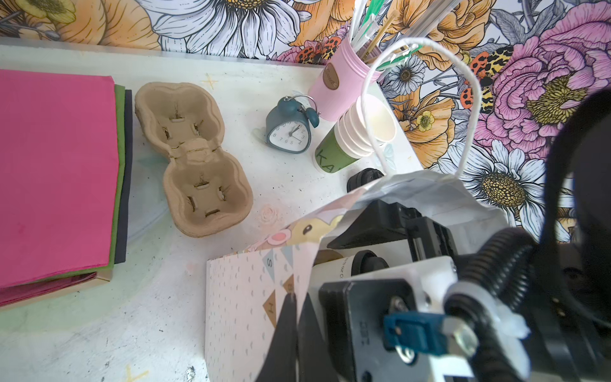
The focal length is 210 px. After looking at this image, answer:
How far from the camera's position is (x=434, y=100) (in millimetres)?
703

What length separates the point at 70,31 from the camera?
331mm

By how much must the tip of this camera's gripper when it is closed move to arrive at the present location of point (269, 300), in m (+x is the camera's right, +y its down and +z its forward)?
(-0.013, 0.003, 0.011)

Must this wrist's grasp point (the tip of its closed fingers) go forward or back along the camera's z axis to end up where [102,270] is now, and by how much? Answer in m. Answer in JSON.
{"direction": "forward", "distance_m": 0.113}

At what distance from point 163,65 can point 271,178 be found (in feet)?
0.885

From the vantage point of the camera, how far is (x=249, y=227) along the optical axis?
354 mm

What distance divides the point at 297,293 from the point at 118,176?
0.838 feet

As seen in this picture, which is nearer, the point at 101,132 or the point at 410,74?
the point at 101,132

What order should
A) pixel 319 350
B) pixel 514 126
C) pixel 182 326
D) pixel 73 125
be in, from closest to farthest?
pixel 319 350 → pixel 73 125 → pixel 182 326 → pixel 514 126

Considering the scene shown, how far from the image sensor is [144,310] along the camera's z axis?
25.7cm

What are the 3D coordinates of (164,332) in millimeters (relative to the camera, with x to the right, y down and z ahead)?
(-160, 167, 259)

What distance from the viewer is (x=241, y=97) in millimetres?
442

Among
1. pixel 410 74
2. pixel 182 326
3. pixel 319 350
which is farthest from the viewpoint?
pixel 410 74

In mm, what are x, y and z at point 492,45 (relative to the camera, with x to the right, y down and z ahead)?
(518, -343, 570)

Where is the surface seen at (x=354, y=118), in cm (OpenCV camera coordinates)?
(9.1, -9.9, 34.7)

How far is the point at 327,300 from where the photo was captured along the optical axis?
96 millimetres

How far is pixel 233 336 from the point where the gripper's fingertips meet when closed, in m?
0.092

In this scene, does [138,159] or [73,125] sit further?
[138,159]

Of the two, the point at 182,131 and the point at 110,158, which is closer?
the point at 110,158

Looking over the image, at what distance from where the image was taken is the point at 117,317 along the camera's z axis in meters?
0.244

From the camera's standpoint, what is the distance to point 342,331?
0.086 meters

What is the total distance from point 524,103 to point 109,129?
2.824ft

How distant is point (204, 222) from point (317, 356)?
262 mm

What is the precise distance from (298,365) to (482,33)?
83.7cm

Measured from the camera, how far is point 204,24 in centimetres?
40.6

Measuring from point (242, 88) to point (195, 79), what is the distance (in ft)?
0.292

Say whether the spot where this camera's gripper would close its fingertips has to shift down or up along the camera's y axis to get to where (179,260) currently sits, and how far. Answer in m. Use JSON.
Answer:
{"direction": "down", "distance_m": 0.047}
